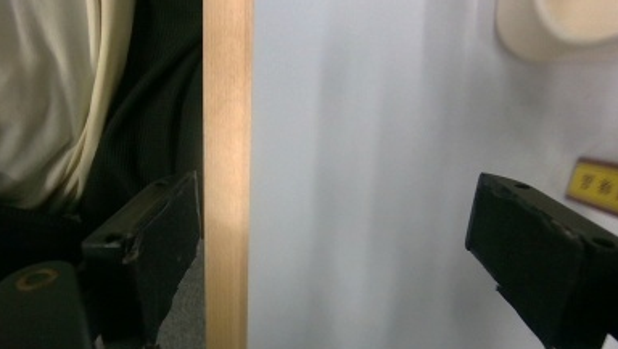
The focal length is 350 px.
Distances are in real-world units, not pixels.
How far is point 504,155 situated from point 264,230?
137 millimetres

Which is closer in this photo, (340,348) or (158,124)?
(340,348)

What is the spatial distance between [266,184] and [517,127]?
13.7 cm

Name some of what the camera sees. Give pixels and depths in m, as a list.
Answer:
- box [607,190]: 0.164 m

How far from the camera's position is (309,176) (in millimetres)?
197

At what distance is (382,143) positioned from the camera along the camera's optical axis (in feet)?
0.628

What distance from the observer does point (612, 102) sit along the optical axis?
0.178m

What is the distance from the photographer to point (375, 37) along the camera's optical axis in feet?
0.604

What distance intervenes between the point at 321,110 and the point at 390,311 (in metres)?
0.122

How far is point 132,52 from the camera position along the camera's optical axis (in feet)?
0.805

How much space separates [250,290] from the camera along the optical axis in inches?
8.25

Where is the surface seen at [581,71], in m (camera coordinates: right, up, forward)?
(0.136, 0.051, 0.177)

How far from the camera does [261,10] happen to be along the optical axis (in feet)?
0.614

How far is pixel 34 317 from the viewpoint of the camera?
0.050m

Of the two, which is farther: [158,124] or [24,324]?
[158,124]

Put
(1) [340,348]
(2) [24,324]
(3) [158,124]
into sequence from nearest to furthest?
(2) [24,324] < (1) [340,348] < (3) [158,124]

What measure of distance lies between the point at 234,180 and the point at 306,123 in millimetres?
56

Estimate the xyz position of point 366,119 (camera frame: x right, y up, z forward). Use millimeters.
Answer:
(31, 30, 190)
